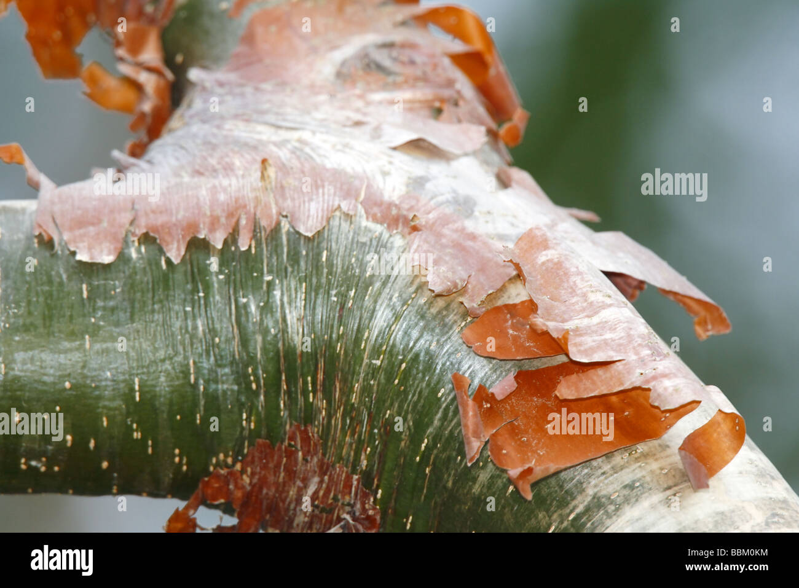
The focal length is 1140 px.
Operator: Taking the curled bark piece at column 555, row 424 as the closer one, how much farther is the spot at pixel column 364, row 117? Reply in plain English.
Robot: It's 2.5 in farther away.
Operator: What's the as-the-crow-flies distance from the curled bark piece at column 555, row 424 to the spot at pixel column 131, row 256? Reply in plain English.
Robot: About 6.1 in apart.
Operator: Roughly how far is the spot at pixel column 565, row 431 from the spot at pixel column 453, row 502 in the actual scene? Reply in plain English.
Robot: About 1.7 in, straight-line.
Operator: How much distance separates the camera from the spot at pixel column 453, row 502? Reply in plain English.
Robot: Estimated at 14.6 in.
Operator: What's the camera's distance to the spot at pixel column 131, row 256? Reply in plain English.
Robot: 15.3 in, roughly.
